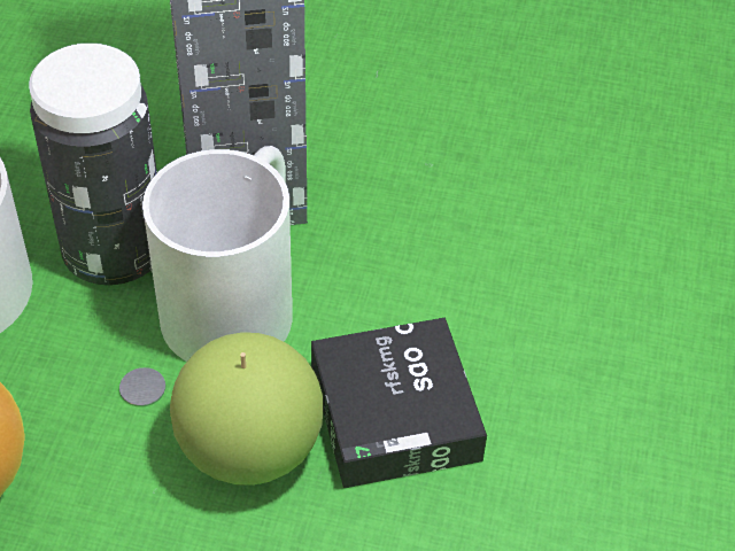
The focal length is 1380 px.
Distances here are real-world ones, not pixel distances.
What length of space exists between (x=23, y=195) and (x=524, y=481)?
0.356m

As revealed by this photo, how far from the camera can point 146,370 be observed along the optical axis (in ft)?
2.511

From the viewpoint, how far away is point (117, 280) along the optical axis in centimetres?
79.7

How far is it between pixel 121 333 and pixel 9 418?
11.7 cm

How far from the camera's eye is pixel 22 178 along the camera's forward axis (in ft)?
2.822

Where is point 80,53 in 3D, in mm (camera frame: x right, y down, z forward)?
(-152, -118, 729)

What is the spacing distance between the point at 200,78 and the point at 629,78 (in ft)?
1.084

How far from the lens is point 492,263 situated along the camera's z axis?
824 millimetres

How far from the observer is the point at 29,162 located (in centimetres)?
86.9

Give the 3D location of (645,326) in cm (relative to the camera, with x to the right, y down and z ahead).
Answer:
(16.0, 2.9, 79.7)

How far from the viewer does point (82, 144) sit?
712 millimetres

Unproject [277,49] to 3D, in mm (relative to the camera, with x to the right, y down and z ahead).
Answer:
(-48, -120, 732)

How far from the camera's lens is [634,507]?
28.33 inches

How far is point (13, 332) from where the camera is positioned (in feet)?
2.568

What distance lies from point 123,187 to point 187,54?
0.265 feet

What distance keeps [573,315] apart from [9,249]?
0.321 metres

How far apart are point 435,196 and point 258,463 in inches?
9.71

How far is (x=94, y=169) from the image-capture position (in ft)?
2.381
